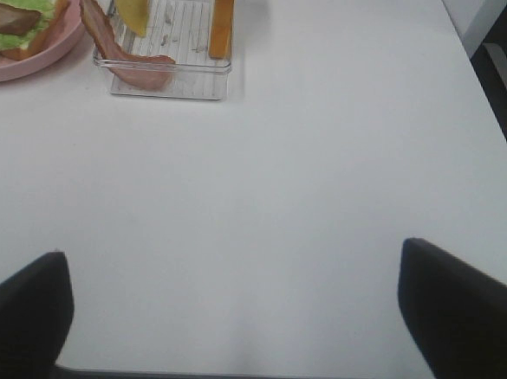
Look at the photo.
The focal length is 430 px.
The left/right displacement of the sandwich seen at column 7, row 18 relative to the tool tip is 22.5 centimetres left.
The sandwich seen at column 7, row 18 lies ahead of the gripper tips, along the gripper axis, by 38.6 centimetres.
In image space, the end effector points at the sandwich seen at column 7, row 18 after moving up.
